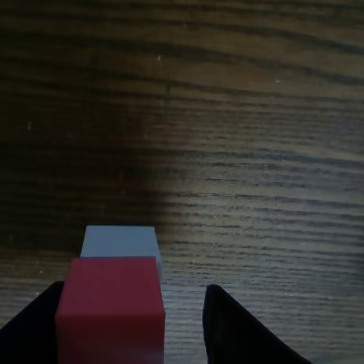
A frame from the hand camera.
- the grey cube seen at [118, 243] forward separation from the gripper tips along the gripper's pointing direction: 2 cm
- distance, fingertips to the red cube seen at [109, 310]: 3 cm
